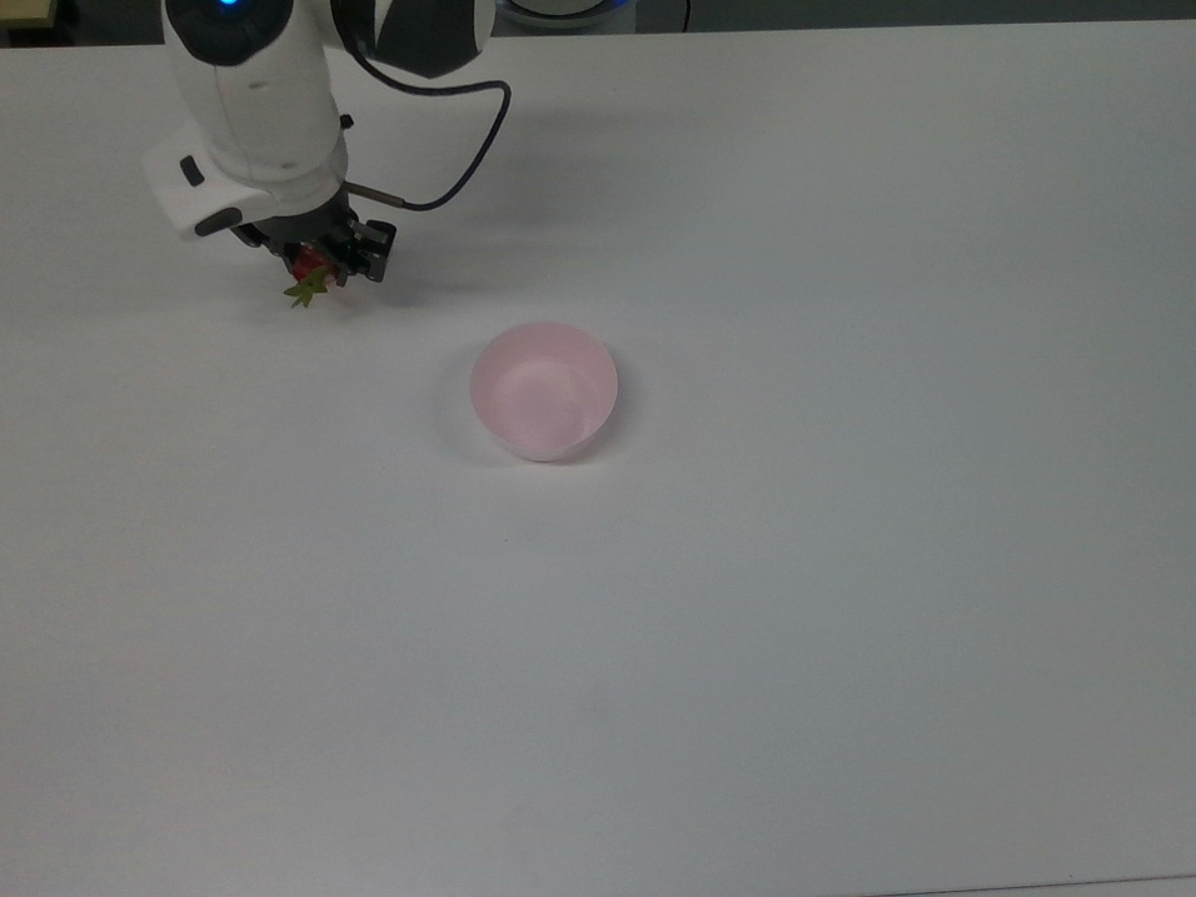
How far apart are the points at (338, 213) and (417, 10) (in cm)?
18.8
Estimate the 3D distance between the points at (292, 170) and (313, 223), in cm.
8.6
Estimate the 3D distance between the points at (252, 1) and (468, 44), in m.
0.14
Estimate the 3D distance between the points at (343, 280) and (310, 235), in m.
0.12
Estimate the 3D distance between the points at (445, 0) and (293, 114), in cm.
11.3
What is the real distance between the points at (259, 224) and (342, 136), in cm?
10.4
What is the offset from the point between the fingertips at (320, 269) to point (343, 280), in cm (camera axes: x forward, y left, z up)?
-1.5, -2.3, -1.2
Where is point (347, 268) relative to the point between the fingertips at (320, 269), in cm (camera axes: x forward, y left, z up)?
-4.3, -3.4, -0.6
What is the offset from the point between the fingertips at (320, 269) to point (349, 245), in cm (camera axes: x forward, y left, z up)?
-4.4, -3.6, 1.2
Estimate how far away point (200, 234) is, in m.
0.74
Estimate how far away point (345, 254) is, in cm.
89.7
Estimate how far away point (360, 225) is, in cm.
84.7
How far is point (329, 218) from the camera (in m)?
0.80
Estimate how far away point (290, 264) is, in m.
0.92
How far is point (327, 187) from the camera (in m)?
0.75
